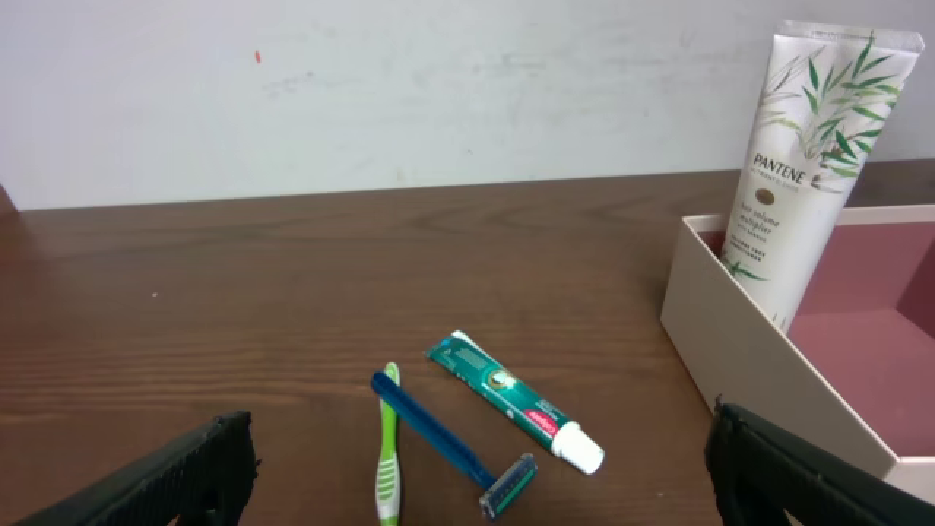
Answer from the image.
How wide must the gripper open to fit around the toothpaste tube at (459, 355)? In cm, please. about 2.1 centimetres
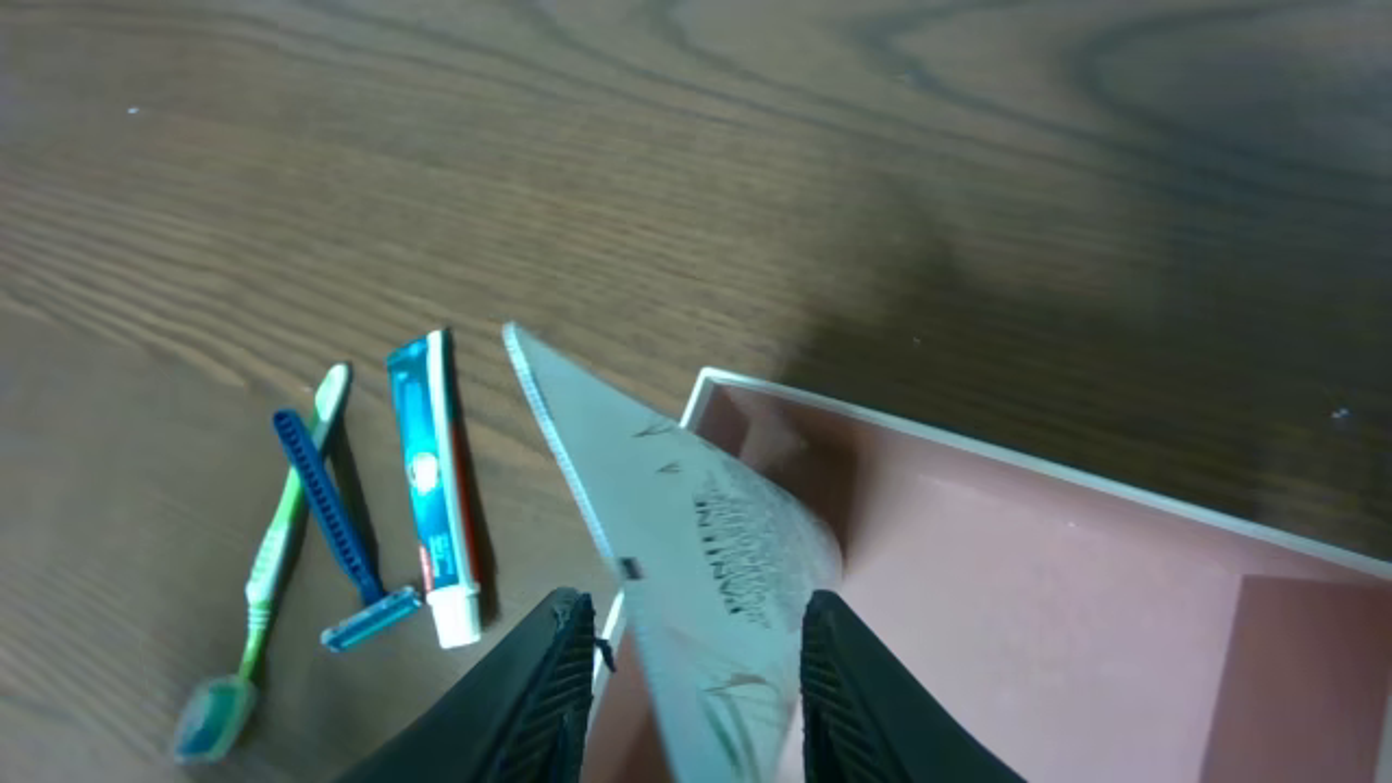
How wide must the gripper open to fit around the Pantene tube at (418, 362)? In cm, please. about 2.4 centimetres
